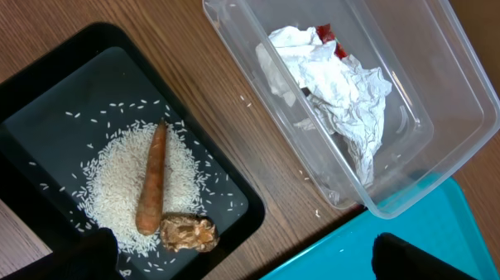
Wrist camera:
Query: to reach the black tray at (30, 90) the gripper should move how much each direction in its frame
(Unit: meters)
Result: left by 0.221, up by 0.006, forward by 0.200
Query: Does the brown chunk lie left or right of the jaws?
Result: left
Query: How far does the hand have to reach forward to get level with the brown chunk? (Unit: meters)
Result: 0.155
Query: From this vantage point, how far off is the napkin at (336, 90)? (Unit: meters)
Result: 0.301
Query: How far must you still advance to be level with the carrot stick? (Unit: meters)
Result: 0.165
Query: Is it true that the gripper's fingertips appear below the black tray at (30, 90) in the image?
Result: yes
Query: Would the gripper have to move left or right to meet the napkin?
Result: right
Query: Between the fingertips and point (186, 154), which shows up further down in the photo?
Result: the fingertips
